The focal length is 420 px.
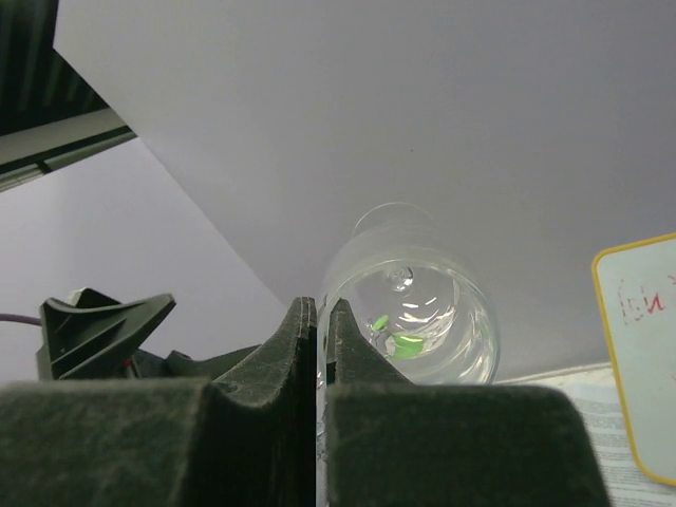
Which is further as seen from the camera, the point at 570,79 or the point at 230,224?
the point at 230,224

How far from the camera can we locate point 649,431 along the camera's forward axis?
485 mm

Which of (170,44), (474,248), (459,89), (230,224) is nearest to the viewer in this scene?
(459,89)

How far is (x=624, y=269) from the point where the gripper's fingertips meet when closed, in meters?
0.509

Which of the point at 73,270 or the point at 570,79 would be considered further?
the point at 73,270

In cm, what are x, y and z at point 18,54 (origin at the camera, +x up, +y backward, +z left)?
(102.3, -207.3, 163.4)

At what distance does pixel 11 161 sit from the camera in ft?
7.824

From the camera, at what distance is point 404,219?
761mm

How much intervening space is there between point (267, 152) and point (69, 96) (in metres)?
2.453

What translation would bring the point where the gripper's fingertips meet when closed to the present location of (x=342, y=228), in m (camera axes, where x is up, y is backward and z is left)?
(0.076, -0.695, -0.009)

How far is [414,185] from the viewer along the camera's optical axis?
713 mm

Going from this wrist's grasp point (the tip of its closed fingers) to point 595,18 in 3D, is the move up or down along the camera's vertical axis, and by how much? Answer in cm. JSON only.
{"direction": "up", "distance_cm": 30.1}

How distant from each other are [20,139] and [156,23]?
7.598 feet

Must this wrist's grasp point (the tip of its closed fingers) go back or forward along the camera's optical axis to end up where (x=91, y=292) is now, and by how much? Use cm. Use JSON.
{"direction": "forward", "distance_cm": 20.7}

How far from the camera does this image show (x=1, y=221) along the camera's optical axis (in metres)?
0.764

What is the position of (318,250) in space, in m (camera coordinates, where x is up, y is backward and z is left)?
(0.013, -0.914, 0.050)

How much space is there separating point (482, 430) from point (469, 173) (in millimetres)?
669

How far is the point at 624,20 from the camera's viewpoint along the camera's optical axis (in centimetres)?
47.3

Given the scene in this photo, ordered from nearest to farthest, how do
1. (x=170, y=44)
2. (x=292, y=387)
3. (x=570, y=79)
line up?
(x=292, y=387)
(x=570, y=79)
(x=170, y=44)

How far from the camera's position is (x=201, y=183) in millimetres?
978

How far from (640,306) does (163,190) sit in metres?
0.963

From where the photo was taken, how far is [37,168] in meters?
2.469

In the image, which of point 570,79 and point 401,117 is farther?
point 401,117

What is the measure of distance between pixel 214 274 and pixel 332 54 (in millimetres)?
580

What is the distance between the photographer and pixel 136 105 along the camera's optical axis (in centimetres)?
93.8

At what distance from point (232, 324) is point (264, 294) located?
12.4cm

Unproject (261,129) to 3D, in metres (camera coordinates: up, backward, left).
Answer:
(0.247, -0.802, 0.155)
